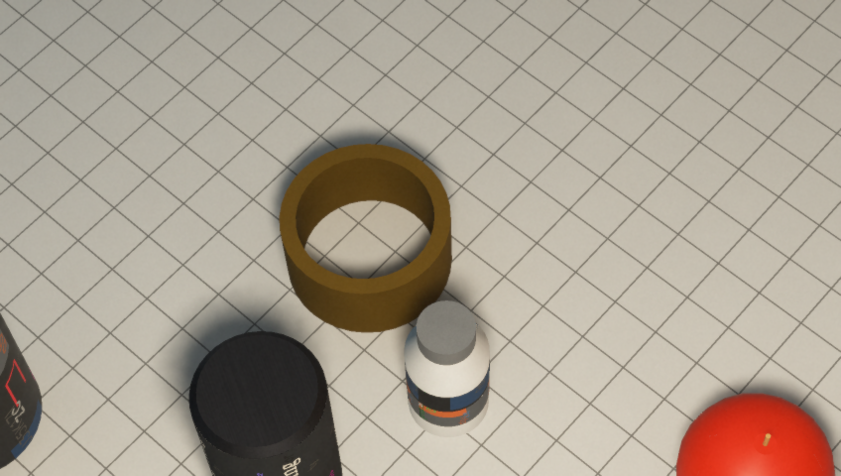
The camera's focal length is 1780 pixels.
what's the real distance the bottle @ column 447, row 370 to the can @ column 264, row 409
about 10.7 cm
In the actual world, pixel column 382, row 323 is how far from pixel column 221, row 312?
about 9.2 cm
Please tell me the depth of pixel column 221, row 312 as seen from the camera.
about 100.2 cm
the depth at the bottle @ column 447, row 370?
about 90.0 cm
what is distance between pixel column 224, row 350 and pixel column 265, row 198
about 19.7 cm
From this vantage point, how far off is pixel column 394, row 176?
about 100.4 cm
In this image, which is closer: pixel column 191, row 4 or pixel column 426, row 315?
pixel column 426, row 315
